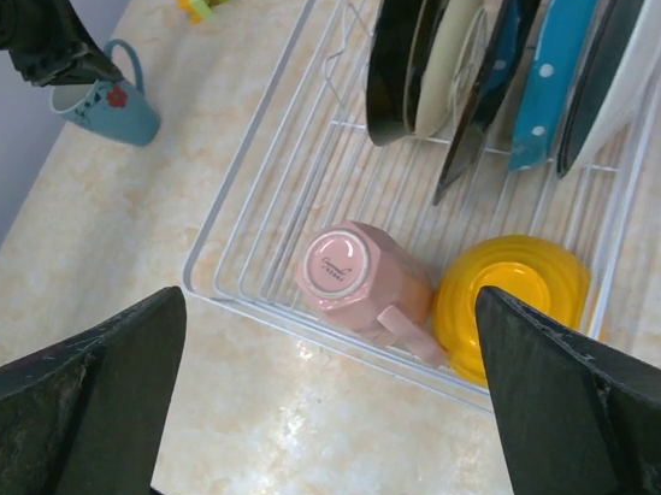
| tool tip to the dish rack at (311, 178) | 41.0 cm |
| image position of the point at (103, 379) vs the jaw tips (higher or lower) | lower |
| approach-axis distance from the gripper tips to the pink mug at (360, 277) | 11.2 cm |
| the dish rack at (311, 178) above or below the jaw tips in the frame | above |
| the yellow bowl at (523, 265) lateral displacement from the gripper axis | right by 12.9 cm |
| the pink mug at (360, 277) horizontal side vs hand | right |
